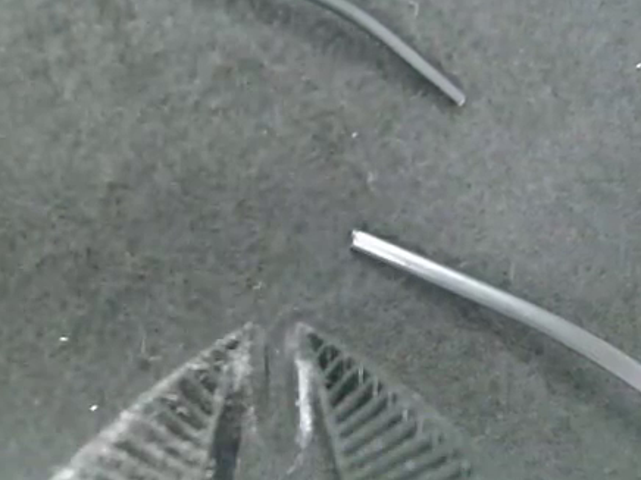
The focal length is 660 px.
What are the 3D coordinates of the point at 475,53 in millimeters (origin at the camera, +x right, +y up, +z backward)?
(33, 39, -140)

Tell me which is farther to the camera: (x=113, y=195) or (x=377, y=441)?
(x=113, y=195)

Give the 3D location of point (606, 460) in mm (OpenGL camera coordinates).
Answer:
(66, -51, -150)

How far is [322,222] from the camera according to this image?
0.465 feet

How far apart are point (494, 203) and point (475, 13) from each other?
4.0 cm

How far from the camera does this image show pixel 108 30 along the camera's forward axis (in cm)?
13.7

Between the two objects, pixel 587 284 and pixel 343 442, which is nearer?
pixel 343 442

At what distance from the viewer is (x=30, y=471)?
145 millimetres

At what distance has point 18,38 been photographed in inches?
5.37

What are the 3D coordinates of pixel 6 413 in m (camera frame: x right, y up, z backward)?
(-0.067, -0.037, -0.143)

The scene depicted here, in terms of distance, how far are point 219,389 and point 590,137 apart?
0.095 m

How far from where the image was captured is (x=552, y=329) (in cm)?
14.5

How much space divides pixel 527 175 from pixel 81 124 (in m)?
0.094

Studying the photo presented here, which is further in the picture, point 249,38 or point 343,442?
point 249,38

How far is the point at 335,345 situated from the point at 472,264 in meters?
0.040

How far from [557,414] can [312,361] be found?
0.065 metres

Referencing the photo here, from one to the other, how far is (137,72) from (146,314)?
0.164 feet

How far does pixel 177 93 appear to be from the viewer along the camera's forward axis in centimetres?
13.8

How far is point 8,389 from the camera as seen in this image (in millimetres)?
143

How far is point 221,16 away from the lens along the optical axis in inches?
5.40

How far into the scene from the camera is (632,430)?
0.491 feet
